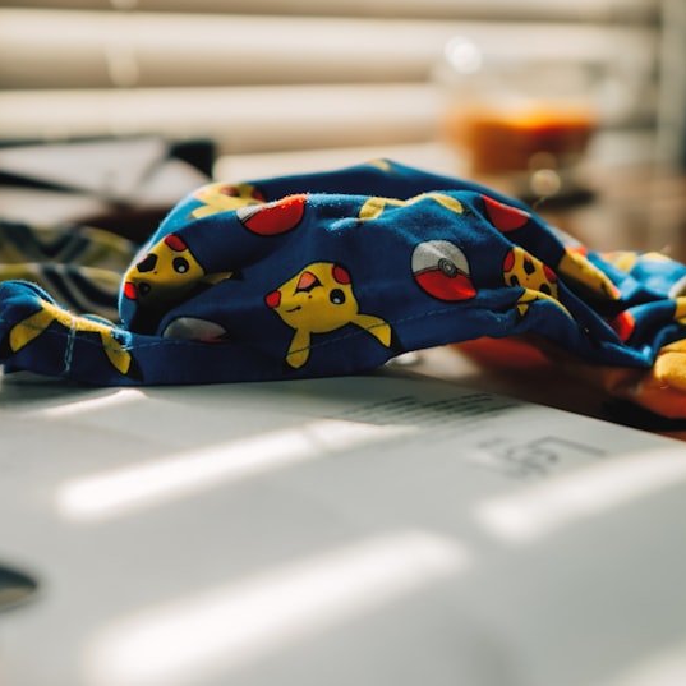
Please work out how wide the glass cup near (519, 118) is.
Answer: About 9.0 cm.
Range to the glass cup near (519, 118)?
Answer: About 79.4 cm.
